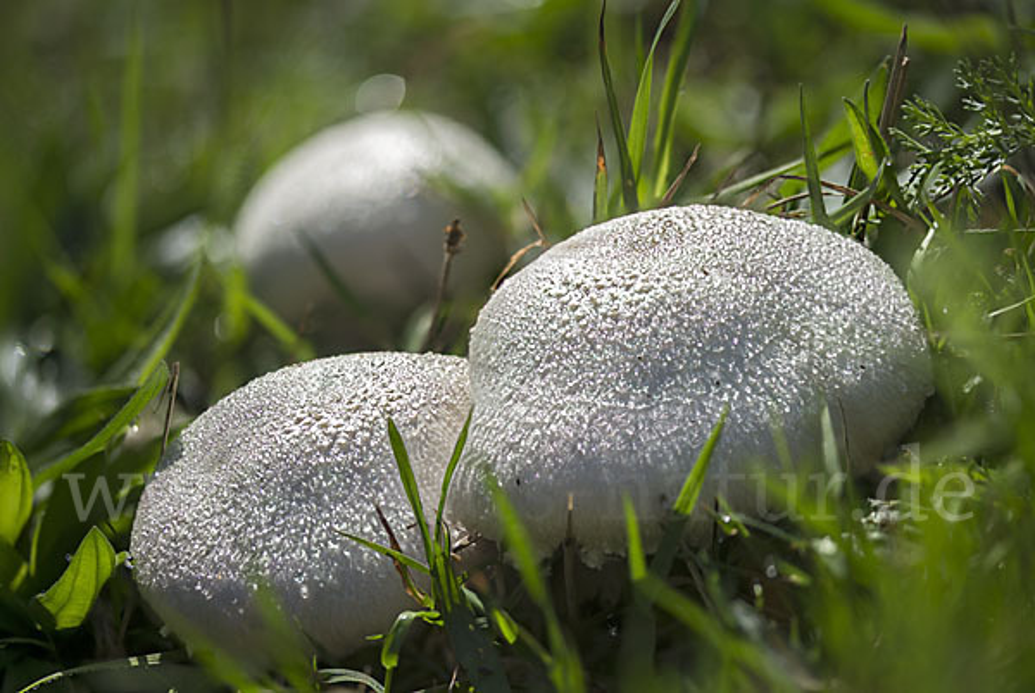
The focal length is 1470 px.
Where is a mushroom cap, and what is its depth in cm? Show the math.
Location: (675, 368)
Edges: (471, 430), (906, 299)
Size in the image = √((906 - 471)² + (430 - 299)²) = 454 px
Physical size ≈ 8.5 cm
Distance = focal length · physical size / size in the image = 1470 · 8.5 / 454 = 27.5 cm
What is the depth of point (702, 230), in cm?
29.6
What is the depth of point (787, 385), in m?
0.269
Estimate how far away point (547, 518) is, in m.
0.269
